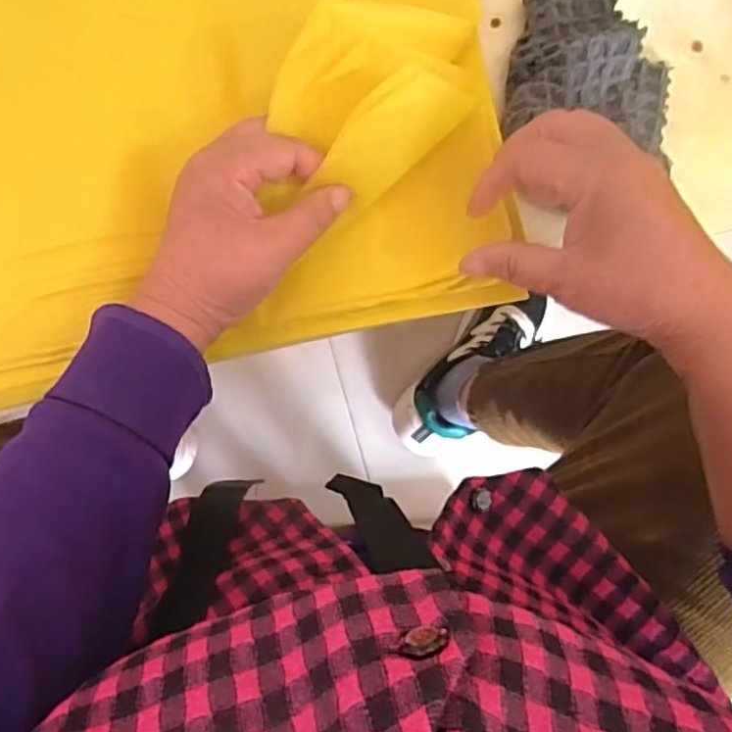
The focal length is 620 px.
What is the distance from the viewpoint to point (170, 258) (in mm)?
286

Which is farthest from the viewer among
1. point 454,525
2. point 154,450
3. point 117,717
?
point 454,525

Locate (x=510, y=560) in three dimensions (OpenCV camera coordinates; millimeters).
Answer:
(82, 115, 377)

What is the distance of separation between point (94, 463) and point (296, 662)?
0.389 ft

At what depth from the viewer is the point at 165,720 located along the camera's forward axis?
0.187m

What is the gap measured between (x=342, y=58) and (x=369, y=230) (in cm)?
8.9

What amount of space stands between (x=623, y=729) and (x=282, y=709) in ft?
0.330

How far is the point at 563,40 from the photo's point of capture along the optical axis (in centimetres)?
38.8

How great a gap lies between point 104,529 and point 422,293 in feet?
0.656

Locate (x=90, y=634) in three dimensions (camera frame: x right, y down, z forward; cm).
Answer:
(-11.5, 11.0, 24.6)

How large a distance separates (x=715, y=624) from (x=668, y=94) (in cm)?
32.3

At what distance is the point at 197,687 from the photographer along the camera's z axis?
0.196m

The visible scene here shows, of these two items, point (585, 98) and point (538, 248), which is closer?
point (538, 248)

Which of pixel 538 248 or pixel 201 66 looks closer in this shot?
pixel 538 248

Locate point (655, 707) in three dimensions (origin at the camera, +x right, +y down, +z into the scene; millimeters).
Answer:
(87, 105, 201)

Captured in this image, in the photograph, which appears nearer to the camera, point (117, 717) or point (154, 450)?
point (117, 717)

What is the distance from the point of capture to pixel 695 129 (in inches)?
16.07

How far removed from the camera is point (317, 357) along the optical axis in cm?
79.6

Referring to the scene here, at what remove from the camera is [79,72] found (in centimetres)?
32.5

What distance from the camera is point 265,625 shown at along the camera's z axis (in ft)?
0.716

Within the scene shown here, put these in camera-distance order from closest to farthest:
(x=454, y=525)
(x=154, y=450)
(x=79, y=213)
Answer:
(x=154, y=450) → (x=79, y=213) → (x=454, y=525)

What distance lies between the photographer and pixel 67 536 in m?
0.238

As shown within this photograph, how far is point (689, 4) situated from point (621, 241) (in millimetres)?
251
